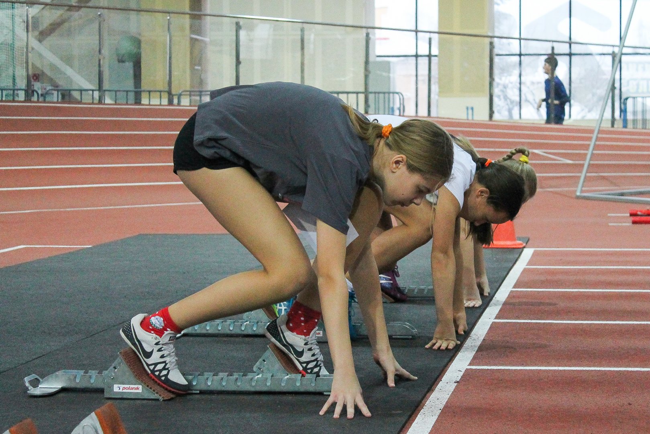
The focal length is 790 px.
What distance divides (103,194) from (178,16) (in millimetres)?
4031

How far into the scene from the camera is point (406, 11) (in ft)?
77.1

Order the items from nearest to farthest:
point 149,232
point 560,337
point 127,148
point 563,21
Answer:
1. point 560,337
2. point 149,232
3. point 127,148
4. point 563,21

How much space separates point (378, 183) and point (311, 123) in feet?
0.90

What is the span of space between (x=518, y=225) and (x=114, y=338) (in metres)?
5.39

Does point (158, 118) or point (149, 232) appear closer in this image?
point (149, 232)

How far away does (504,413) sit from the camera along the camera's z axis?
7.69ft

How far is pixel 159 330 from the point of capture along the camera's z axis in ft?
8.08

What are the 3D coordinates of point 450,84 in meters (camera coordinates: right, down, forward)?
(2.29, -2.42, 14.52)

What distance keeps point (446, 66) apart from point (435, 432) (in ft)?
42.6

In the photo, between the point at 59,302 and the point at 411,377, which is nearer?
the point at 411,377

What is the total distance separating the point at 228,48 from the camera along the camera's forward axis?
12852mm

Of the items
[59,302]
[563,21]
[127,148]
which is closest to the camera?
[59,302]

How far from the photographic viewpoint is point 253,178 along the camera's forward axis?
2430 millimetres

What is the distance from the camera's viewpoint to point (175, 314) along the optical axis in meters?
2.44

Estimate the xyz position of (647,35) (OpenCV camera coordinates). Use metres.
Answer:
(8.74, -4.91, 21.50)

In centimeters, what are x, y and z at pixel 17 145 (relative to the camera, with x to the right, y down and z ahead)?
(-425, -99, 1095)

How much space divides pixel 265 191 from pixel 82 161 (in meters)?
9.22

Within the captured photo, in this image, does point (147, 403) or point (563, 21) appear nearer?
point (147, 403)

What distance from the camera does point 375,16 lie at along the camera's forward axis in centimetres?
2262

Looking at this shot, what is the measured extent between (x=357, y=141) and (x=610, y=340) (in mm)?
1649

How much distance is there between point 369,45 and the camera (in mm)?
13812

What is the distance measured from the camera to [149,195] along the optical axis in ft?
33.8
